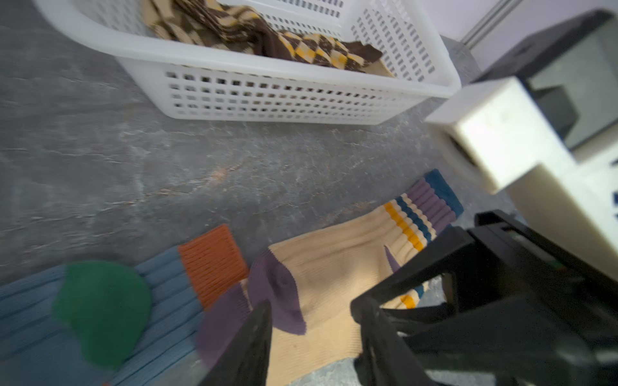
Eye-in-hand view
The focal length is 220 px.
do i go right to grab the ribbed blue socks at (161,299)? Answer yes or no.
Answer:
no
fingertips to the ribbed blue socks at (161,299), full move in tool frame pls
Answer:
left by 10.9 cm, then down by 4.9 cm, then forward by 4.4 cm
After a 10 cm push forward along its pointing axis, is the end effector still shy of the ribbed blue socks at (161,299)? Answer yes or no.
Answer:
no
